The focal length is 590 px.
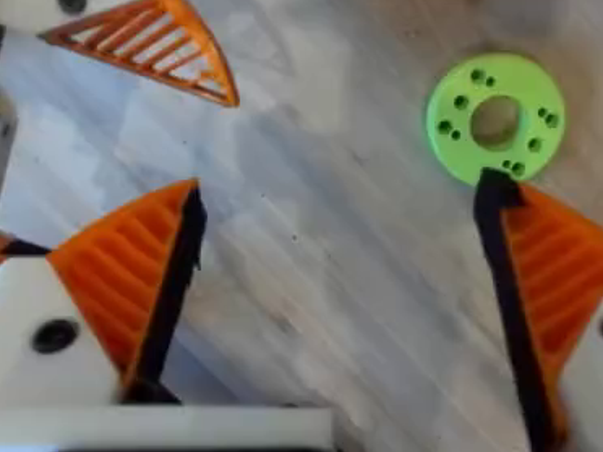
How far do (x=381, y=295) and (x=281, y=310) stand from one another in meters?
0.077

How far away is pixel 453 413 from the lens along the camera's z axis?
1.560 feet

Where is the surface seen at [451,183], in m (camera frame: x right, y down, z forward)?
(0.107, -0.030, 0.418)

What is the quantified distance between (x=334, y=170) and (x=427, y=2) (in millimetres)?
129

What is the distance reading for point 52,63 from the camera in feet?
1.324

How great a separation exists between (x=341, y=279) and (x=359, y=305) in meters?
0.025

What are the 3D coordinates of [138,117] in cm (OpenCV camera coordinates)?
(-11.3, -7.6, 41.2)

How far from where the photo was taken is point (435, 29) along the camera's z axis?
38.6cm

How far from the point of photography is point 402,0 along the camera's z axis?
38.1cm

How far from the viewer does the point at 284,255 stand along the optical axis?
44.0 centimetres

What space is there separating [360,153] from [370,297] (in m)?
0.111

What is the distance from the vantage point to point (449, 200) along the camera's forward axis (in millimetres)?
422

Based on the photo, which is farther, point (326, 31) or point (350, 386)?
point (350, 386)

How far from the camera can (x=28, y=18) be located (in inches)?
8.57

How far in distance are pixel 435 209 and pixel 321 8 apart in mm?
161

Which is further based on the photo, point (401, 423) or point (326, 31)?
point (401, 423)

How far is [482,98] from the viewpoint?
37.8 centimetres

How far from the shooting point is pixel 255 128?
1.347 ft

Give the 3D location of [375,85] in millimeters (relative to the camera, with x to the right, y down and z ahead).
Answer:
(51, -97, 399)

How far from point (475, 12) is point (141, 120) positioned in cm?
23.8
